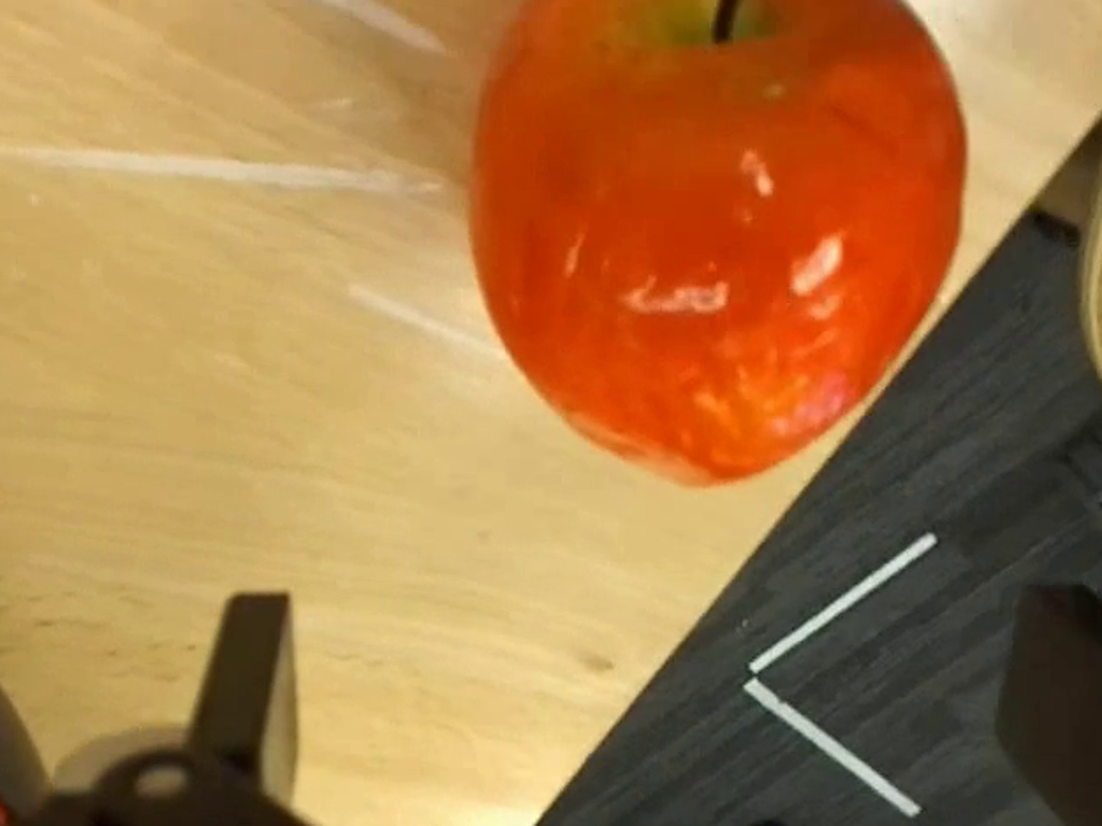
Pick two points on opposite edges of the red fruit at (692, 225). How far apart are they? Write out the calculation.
True size: about 6.7 cm
Opposite edges: (470, 225), (960, 225)
Apparent size = 960 - 470 = 490 px
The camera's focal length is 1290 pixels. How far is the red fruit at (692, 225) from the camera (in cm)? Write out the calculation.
Depth = focal length * true size / apparent size = 1290 * 6.7 / 490 = 17.6 cm
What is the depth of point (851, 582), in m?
1.375
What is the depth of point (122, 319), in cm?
23.7
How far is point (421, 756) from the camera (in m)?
0.320
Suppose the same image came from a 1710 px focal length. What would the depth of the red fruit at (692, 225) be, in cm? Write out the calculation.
Depth = focal length * true size / apparent size = 1710 * 6.7 / 490 = 23.4 cm
